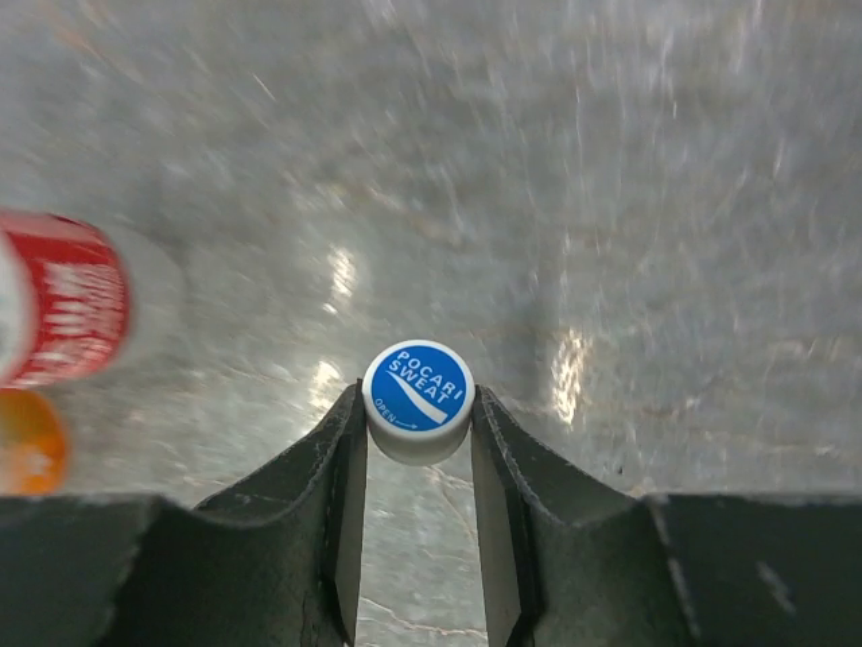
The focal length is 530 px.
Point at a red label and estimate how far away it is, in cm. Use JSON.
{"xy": [78, 283], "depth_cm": 18.0}
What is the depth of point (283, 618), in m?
0.030
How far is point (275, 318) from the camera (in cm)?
24.1
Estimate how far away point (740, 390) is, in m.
0.210
